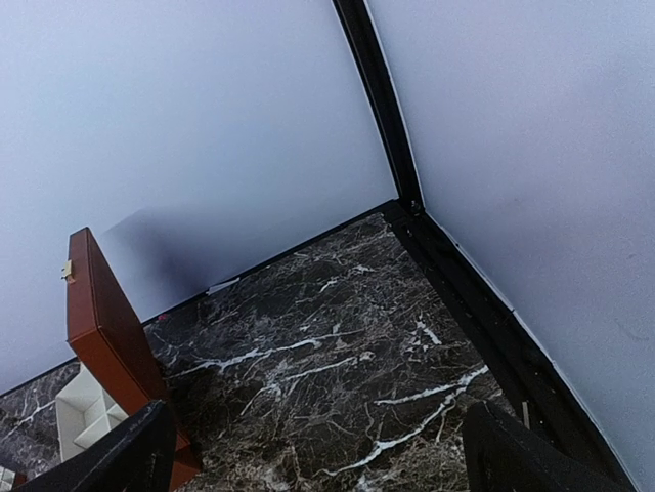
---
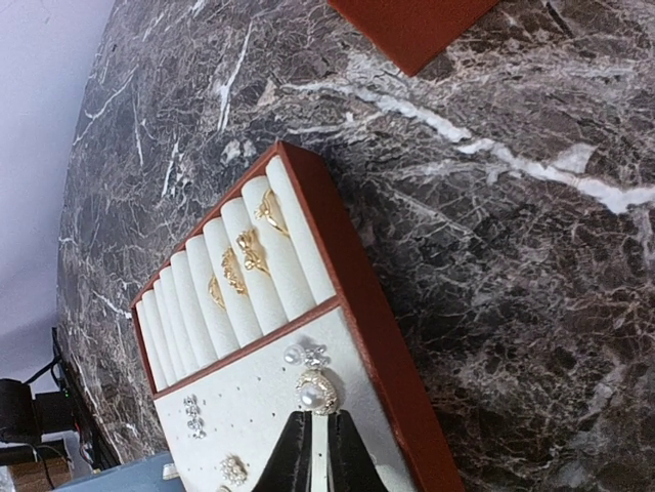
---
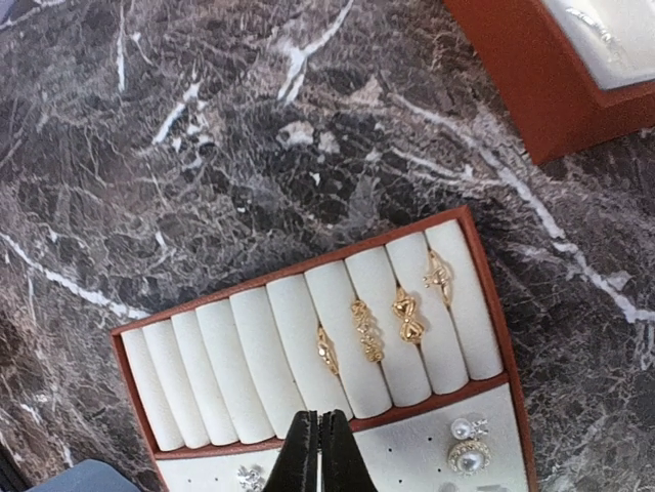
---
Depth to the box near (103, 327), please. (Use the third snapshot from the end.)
About 22.0 cm.
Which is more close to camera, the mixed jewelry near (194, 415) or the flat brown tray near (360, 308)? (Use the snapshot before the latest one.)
The flat brown tray.
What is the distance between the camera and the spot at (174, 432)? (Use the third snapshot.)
About 12.8 cm.
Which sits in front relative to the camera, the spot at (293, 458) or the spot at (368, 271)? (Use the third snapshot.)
The spot at (293, 458).
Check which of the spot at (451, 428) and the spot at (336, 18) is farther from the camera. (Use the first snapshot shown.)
The spot at (336, 18).
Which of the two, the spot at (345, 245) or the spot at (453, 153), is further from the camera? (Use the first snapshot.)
The spot at (345, 245).
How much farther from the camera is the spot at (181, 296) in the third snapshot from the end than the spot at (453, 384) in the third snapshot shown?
46.2 cm.
